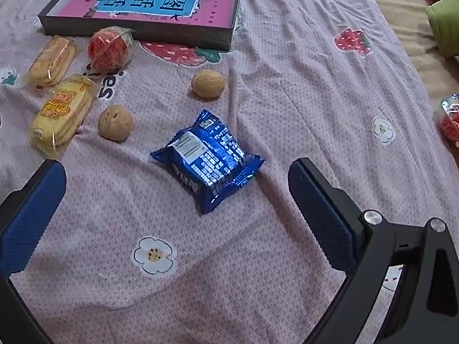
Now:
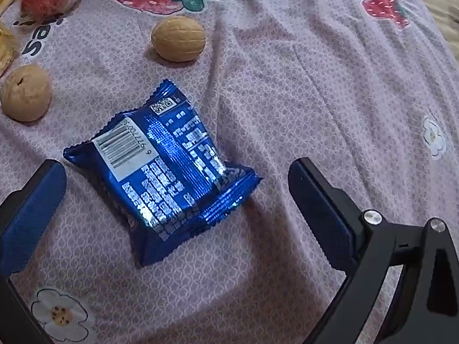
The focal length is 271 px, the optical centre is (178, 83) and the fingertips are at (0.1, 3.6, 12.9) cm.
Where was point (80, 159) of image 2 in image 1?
[162, 157]
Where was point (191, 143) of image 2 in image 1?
[224, 142]
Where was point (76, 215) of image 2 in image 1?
[161, 190]
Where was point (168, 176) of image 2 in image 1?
[214, 159]
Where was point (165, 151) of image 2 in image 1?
[211, 147]
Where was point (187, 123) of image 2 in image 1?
[221, 132]
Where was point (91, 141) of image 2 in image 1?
[168, 146]
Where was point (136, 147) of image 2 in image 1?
[196, 146]
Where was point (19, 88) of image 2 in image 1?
[115, 119]
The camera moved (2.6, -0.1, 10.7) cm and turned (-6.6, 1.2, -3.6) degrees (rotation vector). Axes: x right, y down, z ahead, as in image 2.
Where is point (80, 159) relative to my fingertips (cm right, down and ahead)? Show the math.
Match in image 1: (162, 157)
Lens distortion: too large to triangulate
Depth ≈ 12.1 cm
Right of the camera ≈ -4.8 cm
Down from the camera ≈ 3.7 cm
From the fingertips = (right, down, depth) − fingertips = (-4.8, 3.7, 12.1) − (0.1, 3.6, 12.9) = (-4.9, 0.1, -0.8) cm
Between the fingers? maybe
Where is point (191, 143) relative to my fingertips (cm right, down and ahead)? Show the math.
Match in image 1: (224, 142)
Lens distortion: too large to triangulate
Depth ≈ 11.9 cm
Right of the camera = (x − centre x) × depth / focal length = (191 − 178) × 11.9 / 271 = 0.6 cm
Down from the camera = (y − centre y) × depth / focal length = (143 − 83) × 11.9 / 271 = 2.6 cm
From the fingertips = (right, down, depth) − fingertips = (0.6, 2.6, 11.9) − (0.1, 3.6, 12.9) = (0.5, -1.0, -1.0) cm
Between the fingers? maybe
